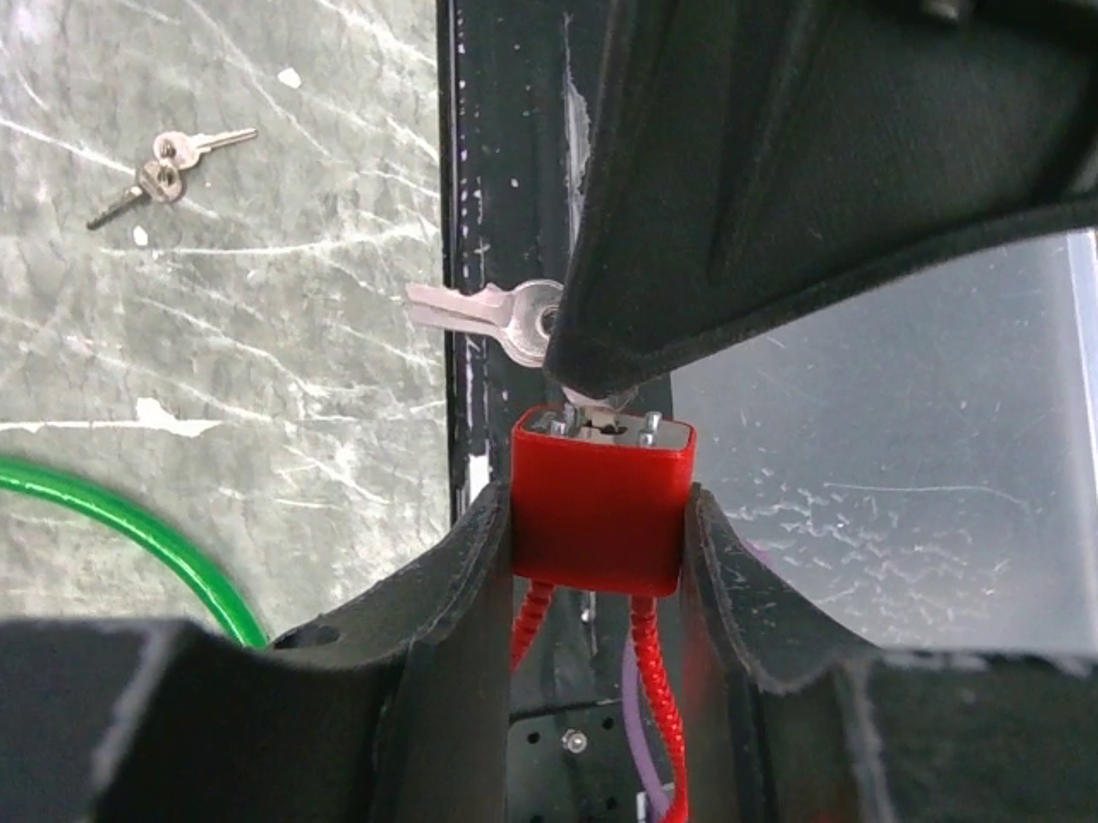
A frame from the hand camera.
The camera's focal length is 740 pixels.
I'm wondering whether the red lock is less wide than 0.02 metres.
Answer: No
